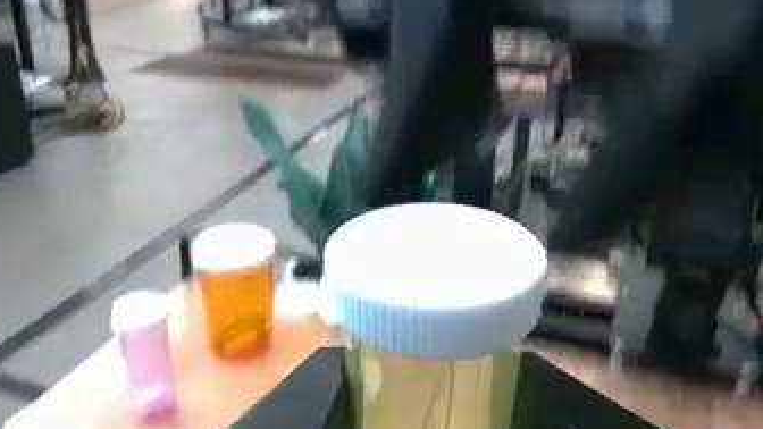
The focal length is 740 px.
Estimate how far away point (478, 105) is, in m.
0.195
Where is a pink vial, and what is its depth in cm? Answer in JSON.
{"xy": [141, 309], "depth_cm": 36.1}
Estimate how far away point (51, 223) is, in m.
2.966
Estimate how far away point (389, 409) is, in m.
0.091
